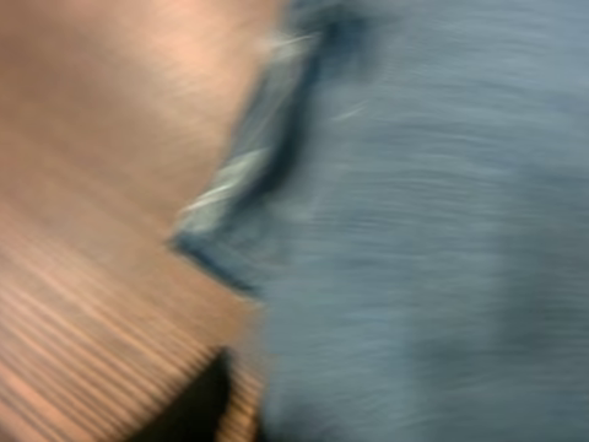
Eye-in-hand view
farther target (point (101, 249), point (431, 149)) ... Point (101, 249)
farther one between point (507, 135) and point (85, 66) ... Point (85, 66)
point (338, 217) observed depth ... 209 mm
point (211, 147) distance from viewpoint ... 226 mm
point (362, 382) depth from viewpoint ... 204 mm
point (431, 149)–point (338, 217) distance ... 59 mm
